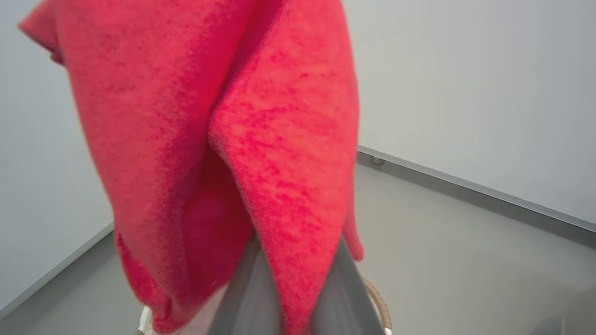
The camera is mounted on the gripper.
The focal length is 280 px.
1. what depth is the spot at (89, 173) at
around 18.7 in
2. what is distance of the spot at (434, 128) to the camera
around 22.7 in
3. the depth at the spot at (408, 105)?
around 22.7 in
